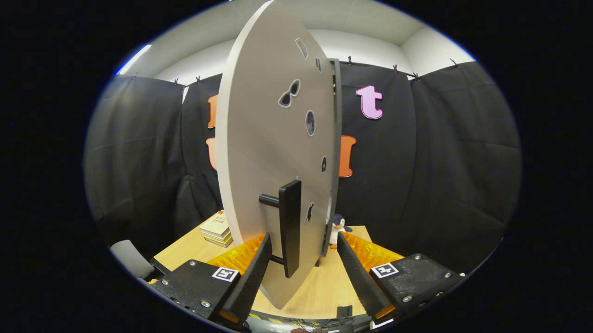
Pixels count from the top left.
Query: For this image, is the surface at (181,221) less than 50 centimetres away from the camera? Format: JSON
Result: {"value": false}
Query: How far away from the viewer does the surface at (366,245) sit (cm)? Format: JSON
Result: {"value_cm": 10.9}
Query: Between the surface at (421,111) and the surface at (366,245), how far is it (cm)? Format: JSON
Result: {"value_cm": 113.0}
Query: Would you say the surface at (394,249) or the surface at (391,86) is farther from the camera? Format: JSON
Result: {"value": "surface at (394,249)"}
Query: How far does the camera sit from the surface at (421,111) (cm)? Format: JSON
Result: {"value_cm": 71.1}
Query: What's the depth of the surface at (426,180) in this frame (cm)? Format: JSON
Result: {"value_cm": 77.8}
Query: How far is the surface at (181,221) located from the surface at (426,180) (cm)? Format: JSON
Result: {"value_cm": 204.0}
